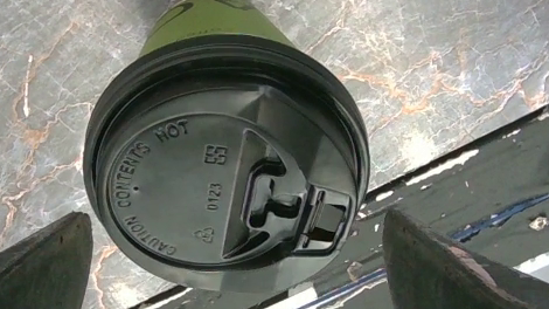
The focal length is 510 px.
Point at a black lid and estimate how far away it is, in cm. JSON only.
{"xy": [228, 138], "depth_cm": 14.1}
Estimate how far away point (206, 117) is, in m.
0.14
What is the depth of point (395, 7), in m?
0.25
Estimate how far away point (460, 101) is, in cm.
28.5
